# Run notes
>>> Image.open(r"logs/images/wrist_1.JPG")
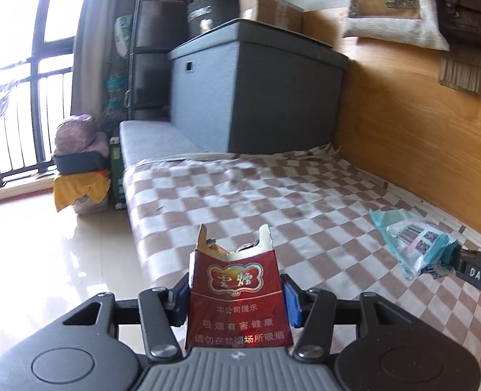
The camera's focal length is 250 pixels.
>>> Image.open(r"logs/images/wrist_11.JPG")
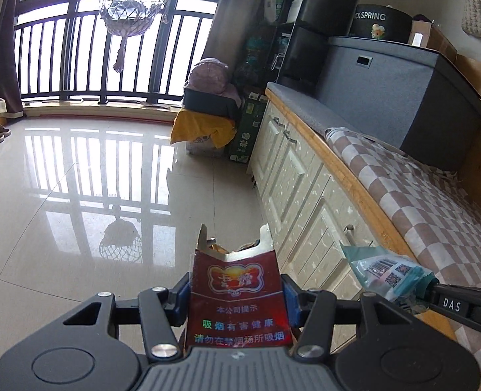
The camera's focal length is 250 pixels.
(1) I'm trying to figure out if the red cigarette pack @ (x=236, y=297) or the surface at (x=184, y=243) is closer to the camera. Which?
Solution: red cigarette pack @ (x=236, y=297)
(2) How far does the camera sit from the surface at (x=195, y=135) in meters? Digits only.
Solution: 1.335
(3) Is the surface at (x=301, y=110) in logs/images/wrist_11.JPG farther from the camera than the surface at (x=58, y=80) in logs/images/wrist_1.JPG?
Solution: No.
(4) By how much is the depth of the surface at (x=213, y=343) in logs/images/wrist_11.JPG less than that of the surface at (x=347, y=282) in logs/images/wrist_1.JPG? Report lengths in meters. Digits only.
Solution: 0.172
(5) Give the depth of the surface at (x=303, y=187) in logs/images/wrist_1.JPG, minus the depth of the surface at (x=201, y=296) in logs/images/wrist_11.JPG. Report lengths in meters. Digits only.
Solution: 0.407
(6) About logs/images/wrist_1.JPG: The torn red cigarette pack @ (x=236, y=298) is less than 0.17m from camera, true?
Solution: Yes.
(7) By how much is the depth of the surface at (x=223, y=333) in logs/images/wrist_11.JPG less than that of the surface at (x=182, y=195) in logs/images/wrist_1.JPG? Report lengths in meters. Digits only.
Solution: 0.311
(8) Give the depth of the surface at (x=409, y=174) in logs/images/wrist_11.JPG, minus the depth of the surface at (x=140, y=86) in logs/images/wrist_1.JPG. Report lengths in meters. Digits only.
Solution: -0.578
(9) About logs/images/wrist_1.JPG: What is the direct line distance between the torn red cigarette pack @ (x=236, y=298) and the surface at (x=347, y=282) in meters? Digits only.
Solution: 0.208
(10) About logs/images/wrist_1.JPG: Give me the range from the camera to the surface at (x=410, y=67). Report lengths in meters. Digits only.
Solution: 0.459
